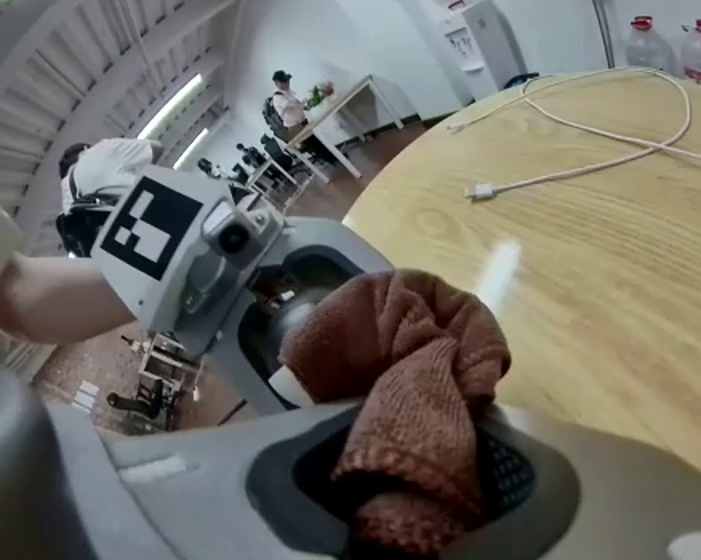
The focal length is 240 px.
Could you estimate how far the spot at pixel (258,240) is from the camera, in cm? The spot at pixel (258,240) sits about 15.1 cm away.
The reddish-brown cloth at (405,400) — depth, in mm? It's about 77 mm away.
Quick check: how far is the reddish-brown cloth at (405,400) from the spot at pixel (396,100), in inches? About 111.3 in, straight-line.
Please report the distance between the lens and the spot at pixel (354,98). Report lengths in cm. Maybe 247.5 cm.
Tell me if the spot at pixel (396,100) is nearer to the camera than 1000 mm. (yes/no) No.
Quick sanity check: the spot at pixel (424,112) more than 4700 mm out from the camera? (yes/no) No.
